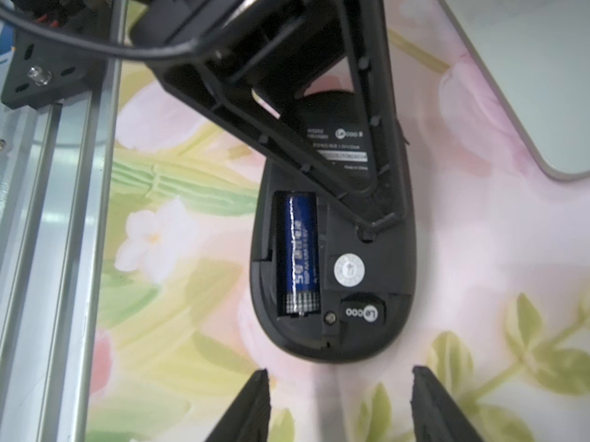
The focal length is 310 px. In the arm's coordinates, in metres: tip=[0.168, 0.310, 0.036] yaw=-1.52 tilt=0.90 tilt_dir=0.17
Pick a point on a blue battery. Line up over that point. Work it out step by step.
Blue battery: at (302, 255)
Spot straight below the gripper: (351, 381)
Error right in the picture ≈ -0.014 m
Error up in the picture ≈ 0.038 m
Picture right, in the arm's axes = (cos(yaw), sin(yaw)) = (cos(-1.52), sin(-1.52)) = (0.051, -0.999)
Picture up, in the arm's axes = (-sin(yaw), cos(yaw)) = (0.999, 0.051)
Move = error right * picture right + error up * picture up = -0.014 * (0.051, -0.999) + 0.038 * (0.999, 0.051) = (0.037, 0.016) m
Target = tip + move = (0.168, 0.310) + (0.037, 0.016) = (0.205, 0.326) m
Length of the move = sqrt(0.037^2 + 0.016^2) = 0.040 m
Already lined up (within 0.02 m)? 0.040 >= 0.02, so no
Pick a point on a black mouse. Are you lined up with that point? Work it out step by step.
Black mouse: at (330, 275)
Spot straight below the gripper: (351, 381)
Error right in the picture ≈ -0.003 m
Error up in the picture ≈ 0.031 m
Picture right, in the arm's axes = (cos(yaw), sin(yaw)) = (cos(-1.52), sin(-1.52)) = (0.051, -0.999)
Picture up, in the arm's axes = (-sin(yaw), cos(yaw)) = (0.999, 0.051)
Move = error right * picture right + error up * picture up = -0.003 * (0.051, -0.999) + 0.031 * (0.999, 0.051) = (0.031, 0.005) m
Target = tip + move = (0.168, 0.310) + (0.031, 0.005) = (0.199, 0.315) m
Length of the move = sqrt(0.031^2 + 0.005^2) = 0.031 m
Lined up (within 0.02 m)? 0.031 >= 0.02, so no
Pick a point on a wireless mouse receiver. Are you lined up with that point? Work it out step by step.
Wireless mouse receiver: at (363, 312)
Spot straight below the gripper: (351, 381)
Error right in the picture ≈ 0.007 m
Error up in the picture ≈ 0.021 m
Picture right, in the arm's axes = (cos(yaw), sin(yaw)) = (cos(-1.52), sin(-1.52)) = (0.051, -0.999)
Picture up, in the arm's axes = (-sin(yaw), cos(yaw)) = (0.999, 0.051)
Move = error right * picture right + error up * picture up = 0.007 * (0.051, -0.999) + 0.021 * (0.999, 0.051) = (0.021, -0.006) m
Target = tip + move = (0.168, 0.310) + (0.021, -0.006) = (0.189, 0.304) m
Length of the move = sqrt(0.021^2 + (-0.006)^2) = 0.022 m
Lined up (within 0.02 m)? 0.022 >= 0.02, so no
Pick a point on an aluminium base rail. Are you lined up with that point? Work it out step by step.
Aluminium base rail: at (43, 275)
Spot straight below the gripper: (351, 381)
Error right in the picture ≈ -0.168 m
Error up in the picture ≈ 0.044 m
Picture right, in the arm's axes = (cos(yaw), sin(yaw)) = (cos(-1.52), sin(-1.52)) = (0.051, -0.999)
Picture up, in the arm's axes = (-sin(yaw), cos(yaw)) = (0.999, 0.051)
Move = error right * picture right + error up * picture up = -0.168 * (0.051, -0.999) + 0.044 * (0.999, 0.051) = (0.035, 0.170) m
Target = tip + move = (0.168, 0.310) + (0.035, 0.170) = (0.203, 0.480) m
Length of the move = sqrt(0.035^2 + 0.170^2) = 0.174 m
Lined up (within 0.02 m)? 0.174 >= 0.02, so no
